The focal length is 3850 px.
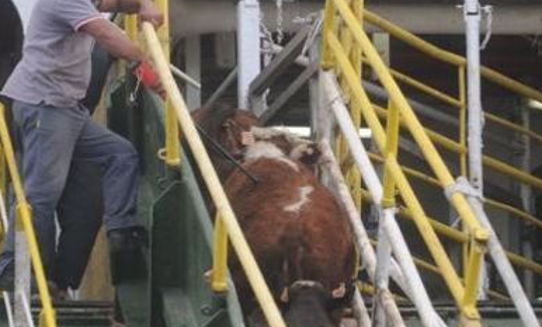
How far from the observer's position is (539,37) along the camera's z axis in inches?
1137

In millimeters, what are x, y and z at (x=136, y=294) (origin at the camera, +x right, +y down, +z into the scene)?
(-645, 628, 18505)

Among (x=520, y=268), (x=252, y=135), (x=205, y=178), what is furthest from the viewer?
(x=520, y=268)

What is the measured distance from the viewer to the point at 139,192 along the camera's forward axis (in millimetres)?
18937

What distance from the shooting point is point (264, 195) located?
18409 mm

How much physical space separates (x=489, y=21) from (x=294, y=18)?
2.35 metres

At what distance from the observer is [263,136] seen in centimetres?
1975

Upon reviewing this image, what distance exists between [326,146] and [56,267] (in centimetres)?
180

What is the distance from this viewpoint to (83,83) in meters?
18.9

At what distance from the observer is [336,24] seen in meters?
20.9

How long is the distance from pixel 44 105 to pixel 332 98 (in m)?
2.05

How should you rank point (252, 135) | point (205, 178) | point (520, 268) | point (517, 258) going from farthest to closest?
point (520, 268) → point (517, 258) → point (252, 135) → point (205, 178)

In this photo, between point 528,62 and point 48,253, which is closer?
point 48,253

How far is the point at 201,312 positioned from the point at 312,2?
10402mm

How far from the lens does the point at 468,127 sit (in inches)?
928

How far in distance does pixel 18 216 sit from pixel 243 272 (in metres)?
1.14

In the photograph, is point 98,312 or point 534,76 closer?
point 98,312

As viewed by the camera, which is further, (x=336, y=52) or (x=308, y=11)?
(x=308, y=11)

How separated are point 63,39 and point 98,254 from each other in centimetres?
521

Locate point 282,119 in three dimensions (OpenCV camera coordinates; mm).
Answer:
(79, -289, 25577)

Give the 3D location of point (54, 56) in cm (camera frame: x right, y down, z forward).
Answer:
(-106, -52, 1879)

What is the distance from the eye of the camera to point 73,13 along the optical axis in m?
18.5

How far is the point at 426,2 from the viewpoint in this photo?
27355 mm
